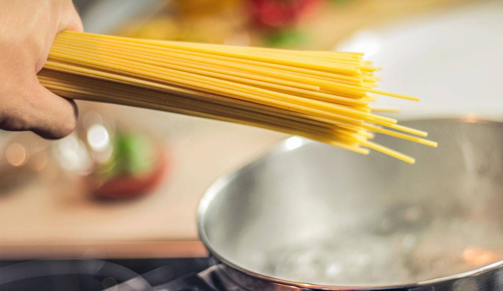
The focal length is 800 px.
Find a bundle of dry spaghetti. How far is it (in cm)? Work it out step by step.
Pixel: (231, 85)
Edge pixels: (50, 58), (434, 143)
Apparent size = √((434 - 50)² + (143 - 58)²) = 393 px
Physical size ≈ 18.5 cm
Distance from the camera = focal length · physical size / apparent size = 800 · 18.5 / 393 = 37.7 cm
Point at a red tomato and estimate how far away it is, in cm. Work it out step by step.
Pixel: (132, 183)
Edge pixels: (95, 197), (167, 169)
Apparent size = √((167 - 95)² + (197 - 169)²) = 77 px
Physical size ≈ 6.4 cm
Distance from the camera = focal length · physical size / apparent size = 800 · 6.4 / 77 = 66.5 cm
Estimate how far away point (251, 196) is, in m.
0.464
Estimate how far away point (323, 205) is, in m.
0.495
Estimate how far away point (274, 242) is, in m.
0.484
